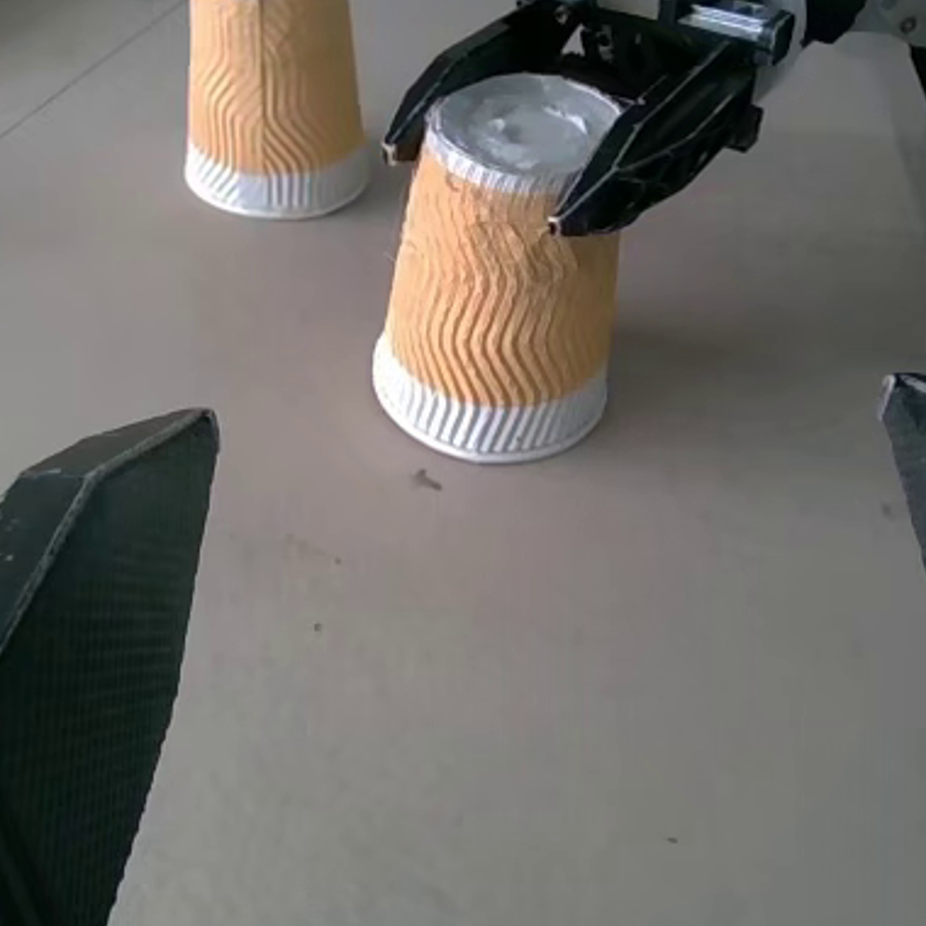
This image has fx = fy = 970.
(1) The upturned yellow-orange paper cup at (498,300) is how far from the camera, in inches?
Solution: It's 9.7 in away.
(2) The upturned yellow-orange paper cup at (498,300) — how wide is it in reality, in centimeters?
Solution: Maybe 5.9 cm.
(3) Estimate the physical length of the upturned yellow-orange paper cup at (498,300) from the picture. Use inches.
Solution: Looks like 4.1 in.
